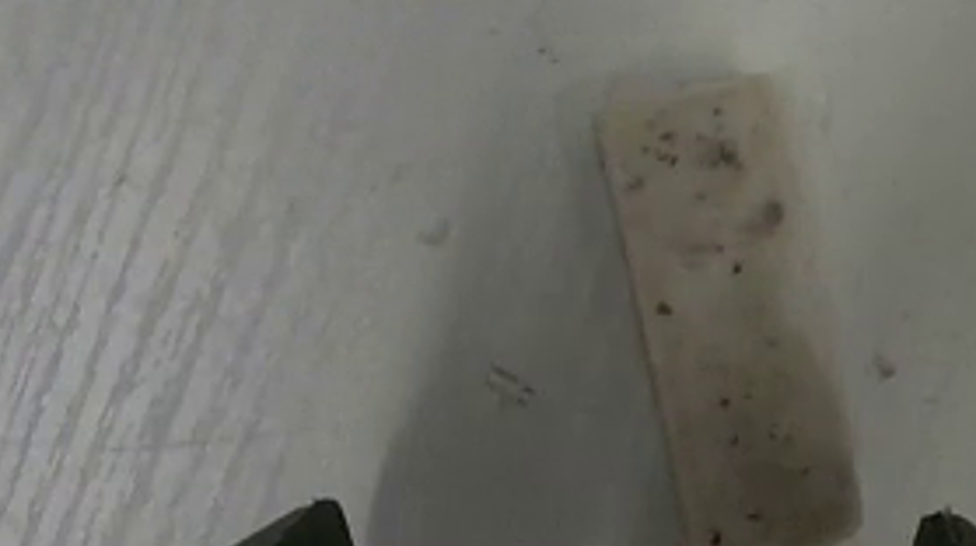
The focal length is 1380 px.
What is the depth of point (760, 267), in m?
0.15
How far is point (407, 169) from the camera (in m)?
0.16
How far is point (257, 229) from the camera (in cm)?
15.8
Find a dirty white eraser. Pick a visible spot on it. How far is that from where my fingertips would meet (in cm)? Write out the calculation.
Where the fingertips would meet: at (628, 544), depth ≈ 14.9 cm
Dirty white eraser: at (704, 187), depth ≈ 15.2 cm
Ahead = object depth − fingertip depth = 15.2 − 14.9 = 0.3 cm
Right of the fingertips ≈ 0.8 cm
Down from the fingertips ≈ -3.9 cm
Distance = √(ahead² + right² + down²) = √(0.3² + 0.8² + (-3.9)²) = 4.0 cm
